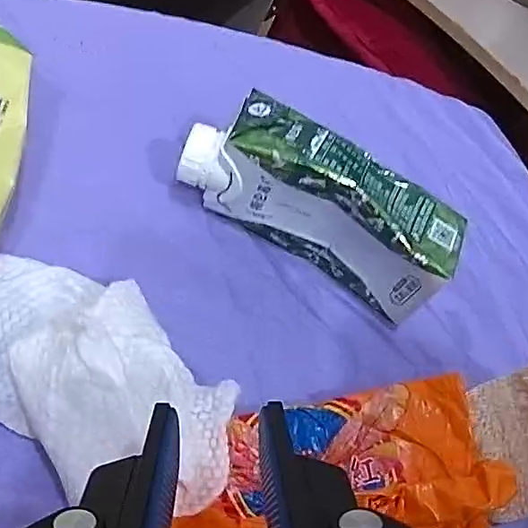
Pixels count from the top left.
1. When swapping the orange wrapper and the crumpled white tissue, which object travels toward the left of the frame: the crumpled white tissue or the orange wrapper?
the orange wrapper
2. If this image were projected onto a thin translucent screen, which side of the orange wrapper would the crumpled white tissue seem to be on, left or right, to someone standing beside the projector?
left
